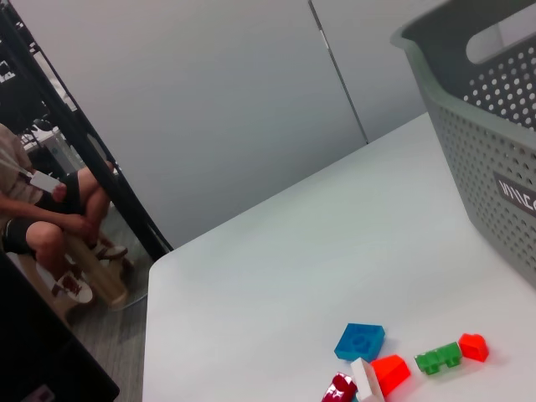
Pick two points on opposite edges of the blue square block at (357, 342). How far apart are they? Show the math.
True span ~ 3.5 cm
Endpoints: (338, 341), (383, 344)
Apparent span = sqrt((383 - 338)**2 + (344 - 341)**2) = 45 px
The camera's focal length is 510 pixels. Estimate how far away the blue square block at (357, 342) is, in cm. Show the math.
Distance from the camera = focal length * true span / apparent span = 510 * 3.5 / 45 = 39.7 cm
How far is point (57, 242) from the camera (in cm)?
199.1
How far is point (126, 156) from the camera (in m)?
0.811
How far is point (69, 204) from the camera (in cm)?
212.6
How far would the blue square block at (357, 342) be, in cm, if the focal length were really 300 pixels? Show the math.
Distance from the camera = focal length * true span / apparent span = 300 * 3.5 / 45 = 23.3 cm
